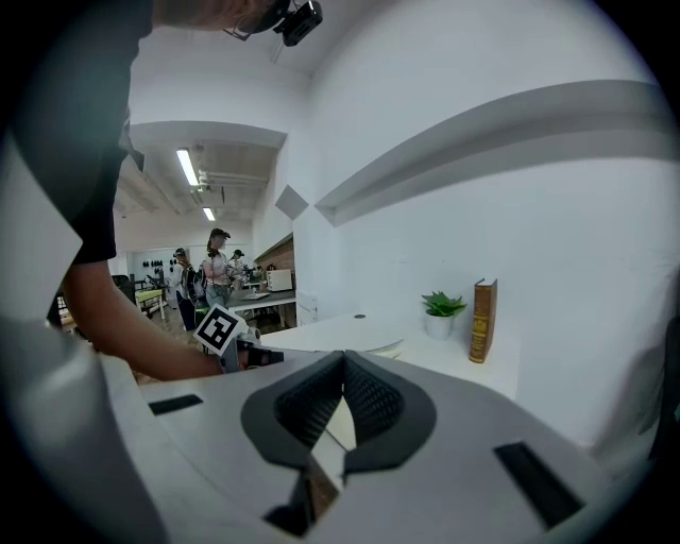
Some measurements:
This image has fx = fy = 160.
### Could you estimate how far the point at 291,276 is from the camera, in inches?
80.2

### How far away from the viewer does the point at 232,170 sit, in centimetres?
243.8

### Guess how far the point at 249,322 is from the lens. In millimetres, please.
2856

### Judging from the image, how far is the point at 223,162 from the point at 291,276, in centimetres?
251.0

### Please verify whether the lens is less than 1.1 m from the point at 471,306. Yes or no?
Yes

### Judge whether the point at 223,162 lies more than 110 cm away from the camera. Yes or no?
Yes

